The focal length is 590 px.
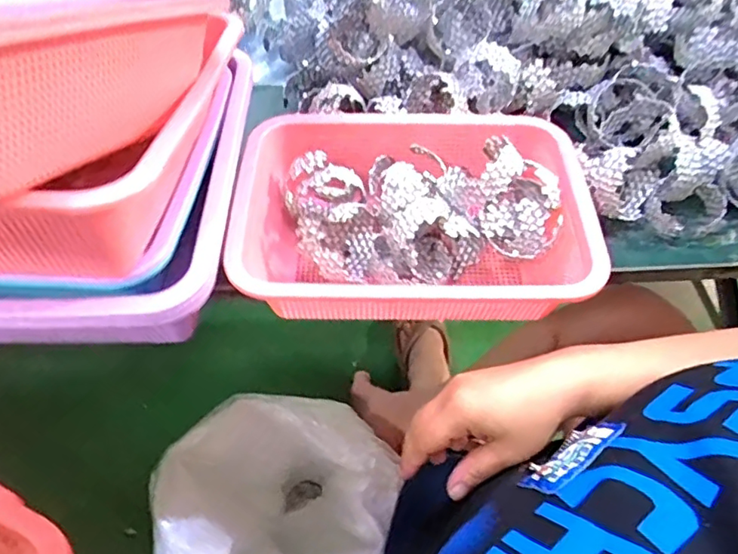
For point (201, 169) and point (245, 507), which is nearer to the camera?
point (201, 169)

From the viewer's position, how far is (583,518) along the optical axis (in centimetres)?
23.5

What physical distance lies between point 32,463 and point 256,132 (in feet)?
3.202

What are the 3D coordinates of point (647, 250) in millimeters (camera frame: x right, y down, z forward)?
(240, -23, 506)

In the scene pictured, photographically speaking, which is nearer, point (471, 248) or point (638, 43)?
point (471, 248)

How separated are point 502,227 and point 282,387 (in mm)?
881

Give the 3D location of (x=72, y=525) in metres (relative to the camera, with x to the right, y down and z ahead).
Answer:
(-0.571, 0.479, 1.129)

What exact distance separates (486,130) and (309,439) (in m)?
0.445

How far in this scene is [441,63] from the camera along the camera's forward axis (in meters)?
0.567

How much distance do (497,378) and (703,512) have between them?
184 mm

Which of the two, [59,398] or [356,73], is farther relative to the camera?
[59,398]

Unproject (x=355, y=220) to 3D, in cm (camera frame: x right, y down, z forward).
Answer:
(-1.2, -4.7, 49.3)

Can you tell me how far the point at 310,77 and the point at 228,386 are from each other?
2.597 feet

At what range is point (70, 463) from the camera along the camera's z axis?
1149 mm

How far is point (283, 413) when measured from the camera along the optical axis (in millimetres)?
753

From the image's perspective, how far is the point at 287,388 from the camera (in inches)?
48.76

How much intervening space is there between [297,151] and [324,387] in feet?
2.646

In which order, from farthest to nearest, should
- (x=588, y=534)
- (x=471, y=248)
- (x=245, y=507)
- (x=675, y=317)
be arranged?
(x=245, y=507) → (x=675, y=317) → (x=471, y=248) → (x=588, y=534)

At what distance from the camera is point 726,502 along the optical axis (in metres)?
0.214

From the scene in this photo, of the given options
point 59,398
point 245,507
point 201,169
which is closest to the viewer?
point 201,169

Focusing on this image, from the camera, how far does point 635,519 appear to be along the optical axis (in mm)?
226

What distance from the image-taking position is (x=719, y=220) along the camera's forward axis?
1.673 feet

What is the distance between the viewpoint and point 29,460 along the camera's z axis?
44.72 inches
